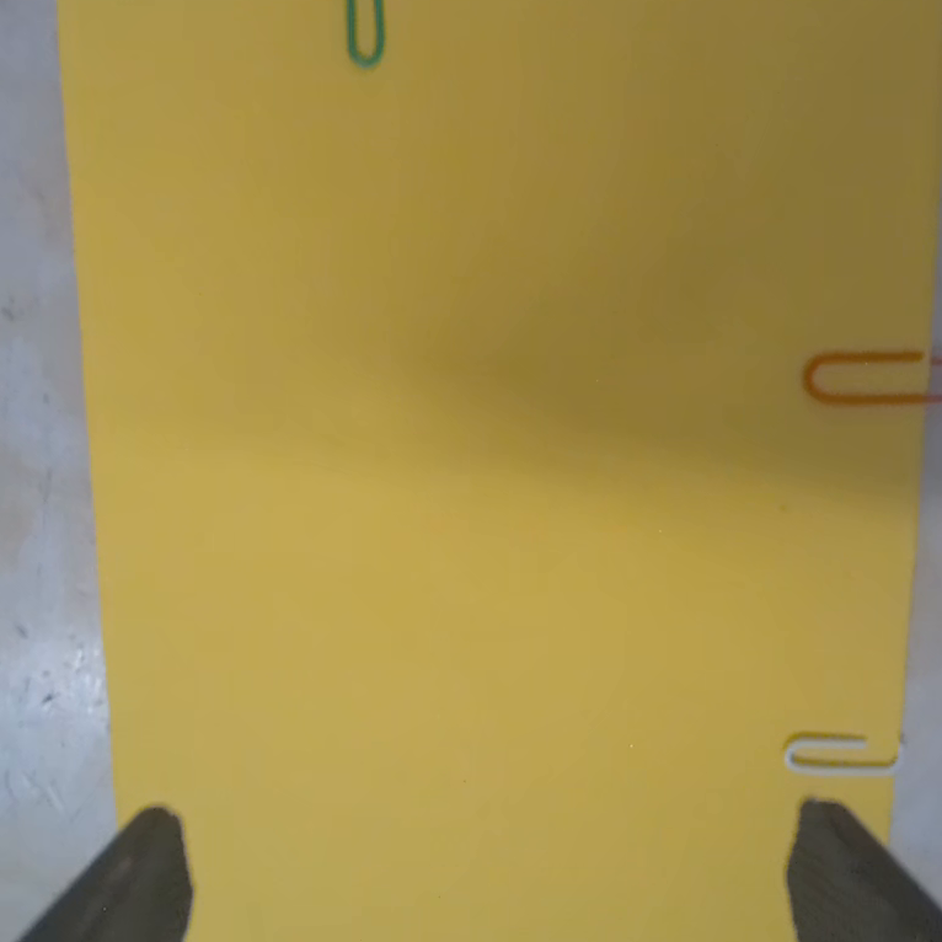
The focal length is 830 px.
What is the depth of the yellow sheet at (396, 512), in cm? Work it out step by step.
True size ~ 14.7 cm
Edges: (97, 520), (916, 499)
Size in the image = sqrt((916 - 97)**2 + (520 - 499)**2) = 819 px
Distance from the camera = focal length * true size / size in the image = 830 * 14.7 / 819 = 14.9 cm
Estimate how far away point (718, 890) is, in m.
0.156
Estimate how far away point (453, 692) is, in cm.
15.3
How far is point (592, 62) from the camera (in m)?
0.137
